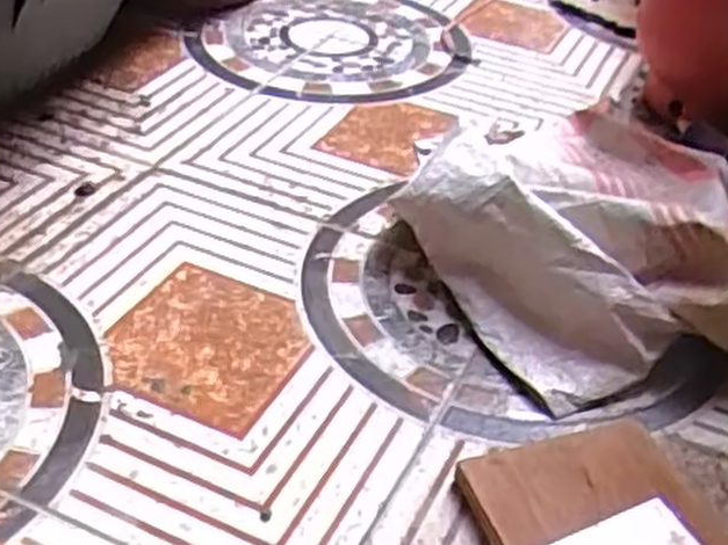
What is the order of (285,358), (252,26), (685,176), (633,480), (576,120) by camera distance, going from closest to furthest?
(633,480) → (285,358) → (685,176) → (576,120) → (252,26)

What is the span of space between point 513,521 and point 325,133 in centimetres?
53.2

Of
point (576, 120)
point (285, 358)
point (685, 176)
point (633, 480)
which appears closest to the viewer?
point (633, 480)

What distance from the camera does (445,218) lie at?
31.20 inches

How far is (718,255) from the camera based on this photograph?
0.709m

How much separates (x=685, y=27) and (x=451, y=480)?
0.653 meters

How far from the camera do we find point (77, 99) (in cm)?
103.0

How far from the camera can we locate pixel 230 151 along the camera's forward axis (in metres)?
0.957

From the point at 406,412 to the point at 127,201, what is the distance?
376mm

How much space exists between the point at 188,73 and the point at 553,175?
48.0cm

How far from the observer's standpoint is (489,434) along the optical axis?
682mm

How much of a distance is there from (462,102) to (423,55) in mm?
108

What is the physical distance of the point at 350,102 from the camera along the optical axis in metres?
1.065

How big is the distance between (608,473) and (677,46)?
60.3 cm

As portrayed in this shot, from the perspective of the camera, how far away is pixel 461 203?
776 millimetres

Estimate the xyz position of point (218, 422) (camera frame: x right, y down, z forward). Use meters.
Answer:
(-0.108, 0.112, 0.676)

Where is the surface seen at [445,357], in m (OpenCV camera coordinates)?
(0.067, 0.070, 0.746)

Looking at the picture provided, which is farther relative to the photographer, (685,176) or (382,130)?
(382,130)

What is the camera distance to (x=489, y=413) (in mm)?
698

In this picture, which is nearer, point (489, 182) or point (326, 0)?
point (489, 182)

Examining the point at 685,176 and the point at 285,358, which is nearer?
the point at 285,358

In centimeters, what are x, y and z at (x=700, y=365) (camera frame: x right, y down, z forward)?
(27.9, 7.8, 75.0)

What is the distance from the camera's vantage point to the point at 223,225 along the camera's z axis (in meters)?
0.874
